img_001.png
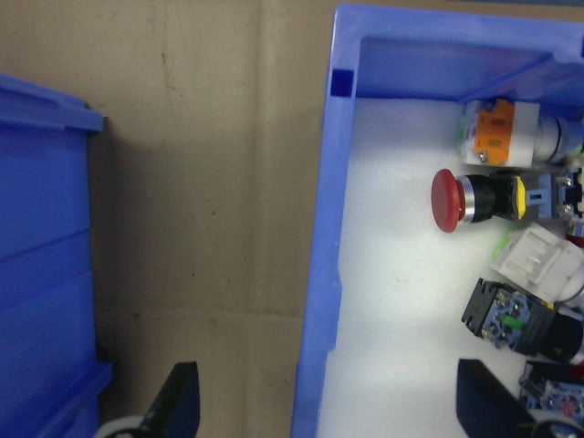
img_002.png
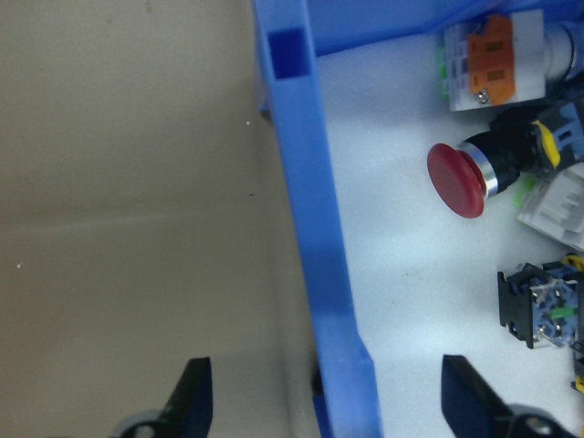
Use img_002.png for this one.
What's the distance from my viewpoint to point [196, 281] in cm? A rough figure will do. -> around 26 centimetres
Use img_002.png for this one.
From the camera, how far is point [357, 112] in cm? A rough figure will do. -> around 24 centimetres
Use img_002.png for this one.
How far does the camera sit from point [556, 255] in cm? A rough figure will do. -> around 27 centimetres
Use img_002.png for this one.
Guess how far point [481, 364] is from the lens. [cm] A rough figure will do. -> around 28 centimetres
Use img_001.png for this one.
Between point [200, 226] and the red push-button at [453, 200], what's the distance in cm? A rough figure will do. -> around 17 centimetres
